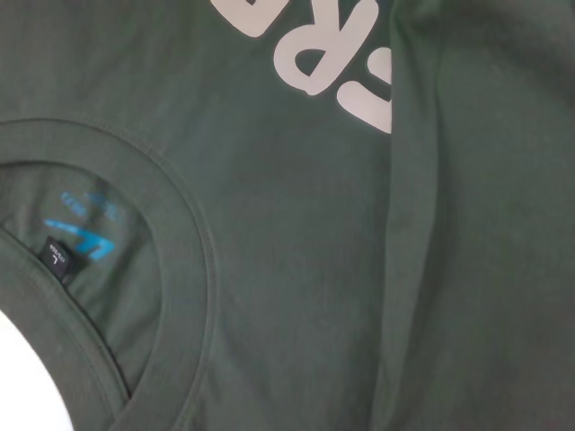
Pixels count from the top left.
What's the range from the camera to the surface at [153, 98]? About 10.2 inches
In the actual world, the surface at [72, 358] is how far from the surface at [38, 15]? About 6.5 inches
Between the surface at [153, 98] and the surface at [442, 100], what's the distance? About 5.2 inches
How far does the camera sit from the surface at [393, 142]? About 9.5 inches
